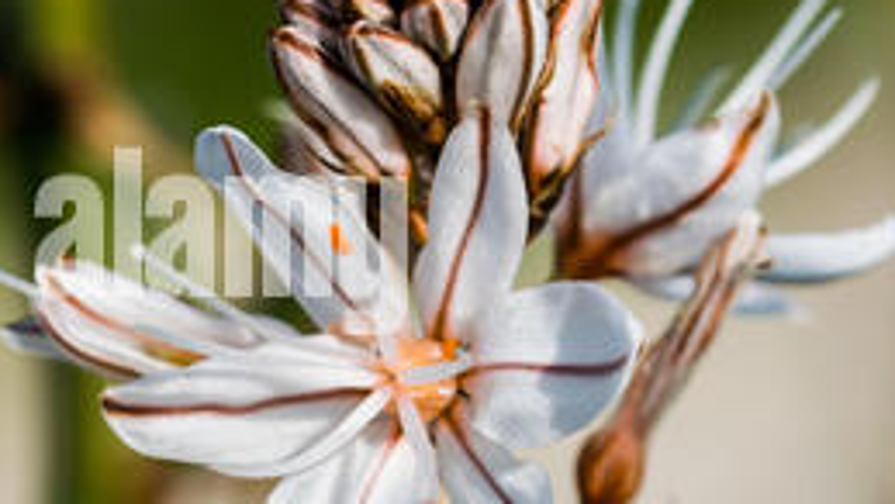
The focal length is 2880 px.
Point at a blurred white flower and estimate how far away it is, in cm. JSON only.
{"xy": [710, 157], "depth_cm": 19.5}
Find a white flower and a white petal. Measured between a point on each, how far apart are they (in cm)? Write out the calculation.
White flower: at (357, 381), depth ≈ 19.2 cm
White petal: at (243, 405), depth ≈ 18.9 cm
Offset across the image ≈ 0.8 cm
Depth offset = 19.2 - 18.9 = 0.3 cm
Straight-line distance = √(offset across the image² + depth offset²) = √(0.8² + 0.3²) = 0.9 cm
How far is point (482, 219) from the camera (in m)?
0.19
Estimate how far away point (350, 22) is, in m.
0.19
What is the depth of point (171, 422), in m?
0.19
